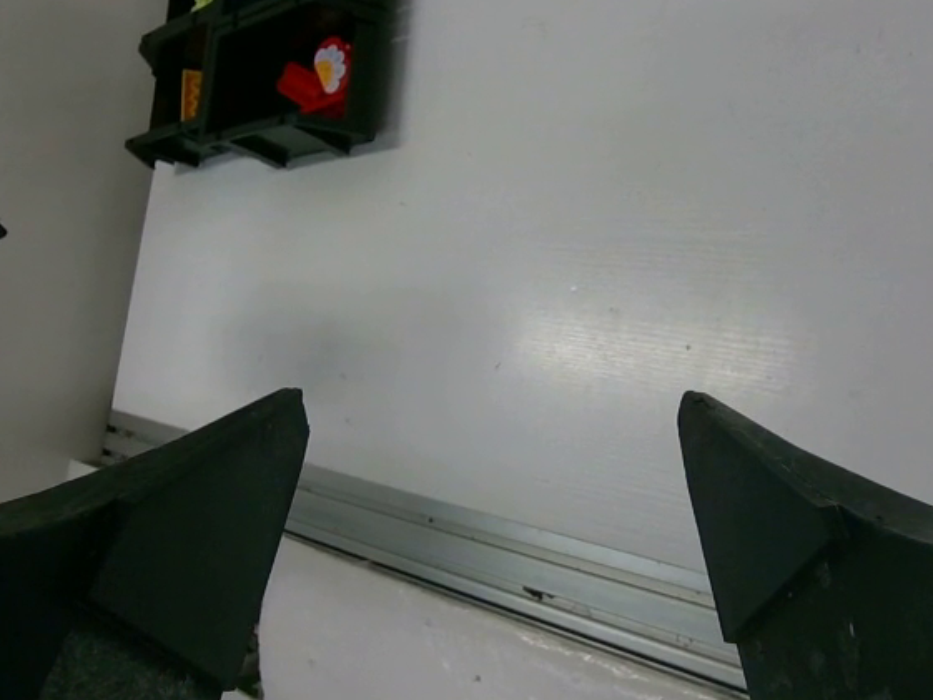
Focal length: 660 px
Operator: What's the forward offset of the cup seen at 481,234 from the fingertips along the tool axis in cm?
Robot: Can't see any cup.
Operator: How far am I from the metal rail seen at 518,569, measured at the fingertips in cm?
Robot: 35.7 centimetres.
